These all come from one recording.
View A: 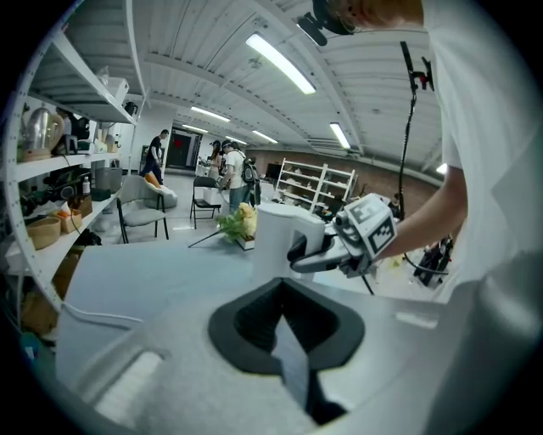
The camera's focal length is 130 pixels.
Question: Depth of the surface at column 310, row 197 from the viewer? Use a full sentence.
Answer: The depth at the surface at column 310, row 197 is 4.71 m.

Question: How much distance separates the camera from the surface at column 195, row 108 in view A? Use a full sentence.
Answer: From where the picture was taken, the surface at column 195, row 108 in view A is about 2.57 m away.

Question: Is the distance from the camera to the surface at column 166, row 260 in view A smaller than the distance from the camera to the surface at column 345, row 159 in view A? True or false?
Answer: true

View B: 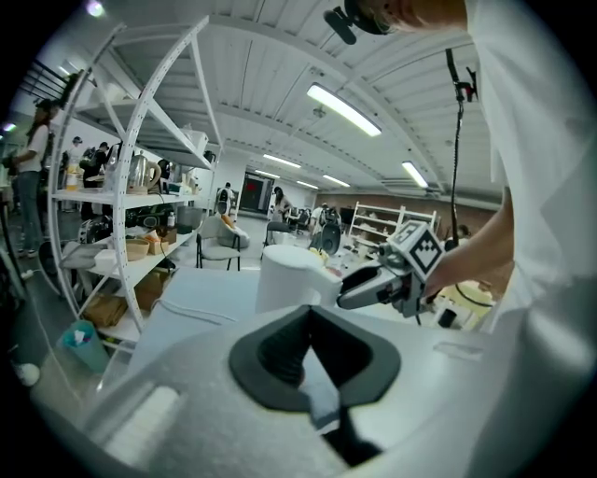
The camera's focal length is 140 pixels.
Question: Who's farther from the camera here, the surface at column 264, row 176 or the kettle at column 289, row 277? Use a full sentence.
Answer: Looking at the surface at column 264, row 176 and the kettle at column 289, row 277, the one further back is the surface at column 264, row 176.

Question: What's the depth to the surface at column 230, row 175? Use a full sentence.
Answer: The surface at column 230, row 175 appears at a camera distance of 4.79 m.

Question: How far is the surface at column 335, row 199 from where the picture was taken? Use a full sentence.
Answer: The surface at column 335, row 199 sits 6.12 m from the camera.

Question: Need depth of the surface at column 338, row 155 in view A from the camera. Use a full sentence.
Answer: In camera coordinates, the surface at column 338, row 155 in view A has a depth of 4.09 m.

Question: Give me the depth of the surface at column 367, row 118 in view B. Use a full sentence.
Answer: In camera coordinates, the surface at column 367, row 118 in view B has a depth of 1.47 m.

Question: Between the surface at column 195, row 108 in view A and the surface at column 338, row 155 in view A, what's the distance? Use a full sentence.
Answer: The straight-line distance between the surface at column 195, row 108 in view A and the surface at column 338, row 155 in view A is 4.80 m.

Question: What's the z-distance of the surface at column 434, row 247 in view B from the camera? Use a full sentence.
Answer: The depth at the surface at column 434, row 247 in view B is 0.18 m.

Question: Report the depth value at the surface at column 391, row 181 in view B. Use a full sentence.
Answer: The depth of the surface at column 391, row 181 in view B is 3.92 m.

